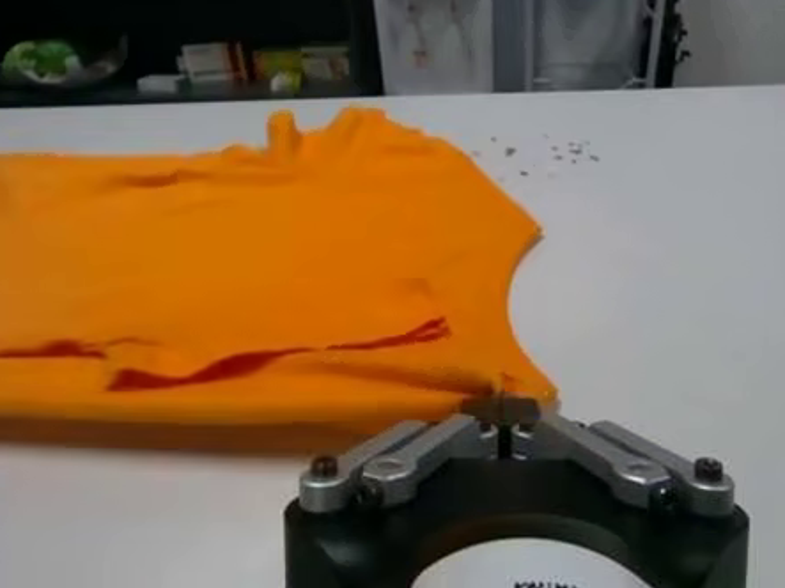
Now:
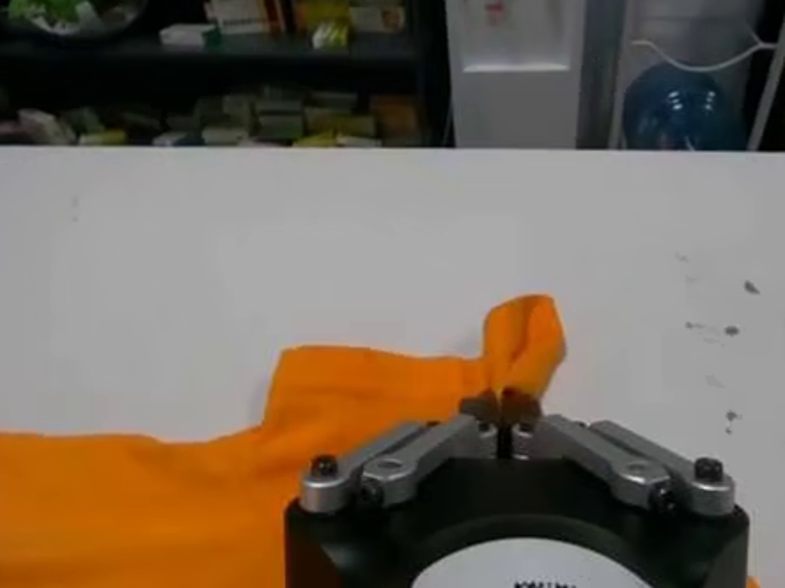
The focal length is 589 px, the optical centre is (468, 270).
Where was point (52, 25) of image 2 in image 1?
[41, 76]
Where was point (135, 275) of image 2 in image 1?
[157, 151]
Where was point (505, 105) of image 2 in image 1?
hidden
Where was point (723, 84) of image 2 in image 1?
hidden
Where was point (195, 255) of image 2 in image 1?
[192, 143]
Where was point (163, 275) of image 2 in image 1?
[174, 150]
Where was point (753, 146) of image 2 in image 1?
hidden
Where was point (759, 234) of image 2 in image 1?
[508, 122]
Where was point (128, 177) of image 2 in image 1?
[146, 116]
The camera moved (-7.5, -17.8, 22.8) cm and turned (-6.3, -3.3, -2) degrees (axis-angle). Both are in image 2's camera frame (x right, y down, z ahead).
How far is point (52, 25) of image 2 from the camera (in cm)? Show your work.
In image 1: (41, 76)
Lens distortion: small
Corrected for the turn = (41, 76) rotated by (6.3, 3.3, 2) degrees = (82, -4)
Disparity in x = 82 − 52 = 30 px
Pixels from centre = 82 − 468 = -386 px
Depth = (focal length × move right − pixels from centre × move ahead) ÷ disparity = (589 × (-7.5) − (-386) × 22.8) ÷ 30 = (-4417.5 − (-8800.8)) ÷ 30 = 4383.3 ÷ 30 = 146.1 cm
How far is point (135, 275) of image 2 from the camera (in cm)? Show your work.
In image 1: (157, 151)
Lens distortion: small
Corrected for the turn = (157, 151) rotated by (6.3, 3.3, 2) degrees = (196, 76)
Disparity in y = 76 − 275 = -199 px
Pixels from centre = 76 − 270 = -194 px
Depth = (focal length × move down − pixels from centre × move ahead) ÷ disparity = (589 × (-17.8) − (-194) × 22.8) ÷ (-199) = (-10484.2 − (-4423.2)) ÷ (-199) = -6061 ÷ (-199) = 30.5 cm
